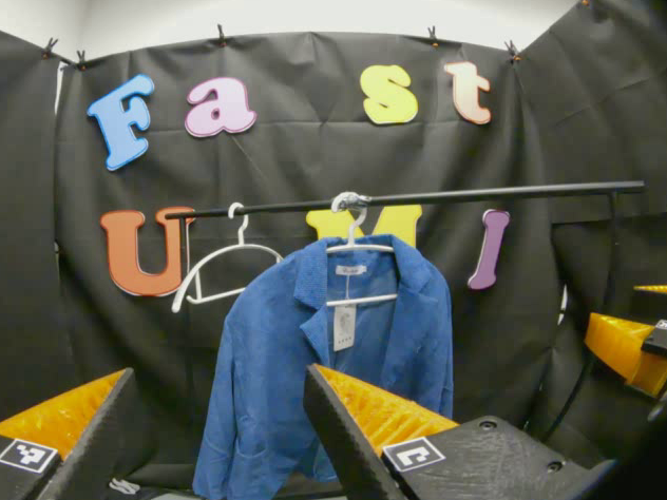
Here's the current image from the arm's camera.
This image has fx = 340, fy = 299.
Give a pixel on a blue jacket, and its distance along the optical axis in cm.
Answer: (277, 362), 47.1 centimetres
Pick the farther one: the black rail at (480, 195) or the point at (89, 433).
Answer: black rail at (480, 195)
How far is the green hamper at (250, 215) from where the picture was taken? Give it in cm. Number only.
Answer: not found
